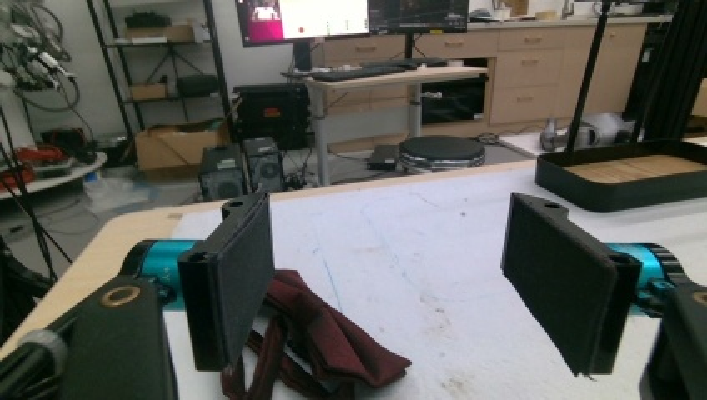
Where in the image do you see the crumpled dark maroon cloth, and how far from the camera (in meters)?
[322,342], 0.180 meters

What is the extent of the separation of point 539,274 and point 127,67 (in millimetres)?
3292

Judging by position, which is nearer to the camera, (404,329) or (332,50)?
(404,329)

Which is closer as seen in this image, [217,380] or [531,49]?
[217,380]

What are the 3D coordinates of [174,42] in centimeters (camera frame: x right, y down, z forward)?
(-128.0, -112.5, 256.4)

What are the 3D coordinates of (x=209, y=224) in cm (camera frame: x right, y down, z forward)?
(-14.3, 2.4, 35.7)

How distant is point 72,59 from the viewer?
2464 mm

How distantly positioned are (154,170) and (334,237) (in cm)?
244.4

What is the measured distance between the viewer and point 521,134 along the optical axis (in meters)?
2.92

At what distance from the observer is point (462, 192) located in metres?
0.40

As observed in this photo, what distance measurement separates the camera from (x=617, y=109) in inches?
122.24

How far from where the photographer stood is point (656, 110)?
126.3 cm

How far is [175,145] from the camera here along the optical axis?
2.31 meters

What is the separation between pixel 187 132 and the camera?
234.9 cm

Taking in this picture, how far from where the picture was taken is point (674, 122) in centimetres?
123.4

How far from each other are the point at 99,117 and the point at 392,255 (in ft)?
10.10

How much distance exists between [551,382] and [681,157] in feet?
1.36

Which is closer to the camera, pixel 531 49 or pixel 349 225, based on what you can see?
pixel 349 225
